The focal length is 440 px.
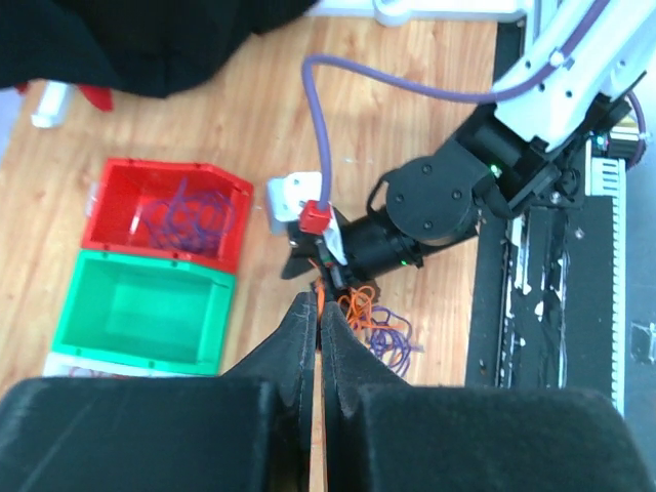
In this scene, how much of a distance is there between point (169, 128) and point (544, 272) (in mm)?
541

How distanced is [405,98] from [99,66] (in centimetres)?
38.0

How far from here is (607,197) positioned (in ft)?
1.777

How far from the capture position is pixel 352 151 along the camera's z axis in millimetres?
601

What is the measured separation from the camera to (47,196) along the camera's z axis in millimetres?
632

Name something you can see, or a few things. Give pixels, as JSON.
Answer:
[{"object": "orange strand", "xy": [319, 295]}]

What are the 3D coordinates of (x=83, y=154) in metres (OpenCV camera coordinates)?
(-0.362, -0.136, 0.645)

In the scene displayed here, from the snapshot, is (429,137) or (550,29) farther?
(429,137)

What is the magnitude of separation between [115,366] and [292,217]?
29.5 centimetres

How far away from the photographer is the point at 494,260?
0.544m

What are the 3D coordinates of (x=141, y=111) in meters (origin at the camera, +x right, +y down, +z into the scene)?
(-0.278, -0.201, 0.655)

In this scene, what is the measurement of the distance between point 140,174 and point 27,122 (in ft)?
0.891

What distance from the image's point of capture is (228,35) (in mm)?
591

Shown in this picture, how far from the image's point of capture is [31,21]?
394 millimetres

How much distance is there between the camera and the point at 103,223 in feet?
1.773

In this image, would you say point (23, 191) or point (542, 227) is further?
point (23, 191)

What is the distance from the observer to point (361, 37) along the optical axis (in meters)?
0.649

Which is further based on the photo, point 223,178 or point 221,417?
point 223,178
